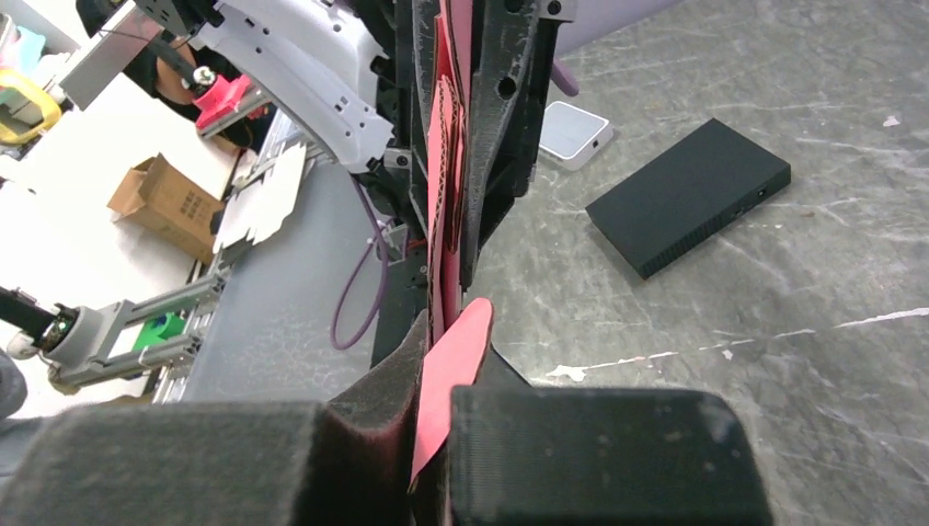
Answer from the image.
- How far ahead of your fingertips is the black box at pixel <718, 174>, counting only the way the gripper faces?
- 26.7 centimetres.
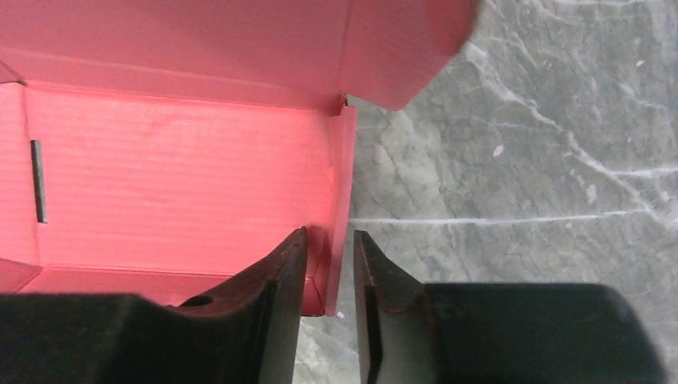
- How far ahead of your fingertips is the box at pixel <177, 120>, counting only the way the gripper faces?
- 3.0 centimetres.
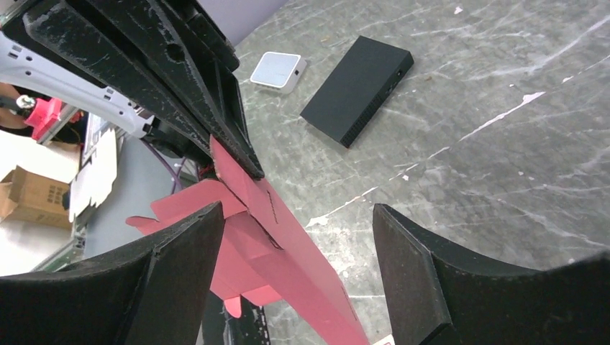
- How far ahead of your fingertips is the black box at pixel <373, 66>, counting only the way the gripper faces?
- 32.8 centimetres.
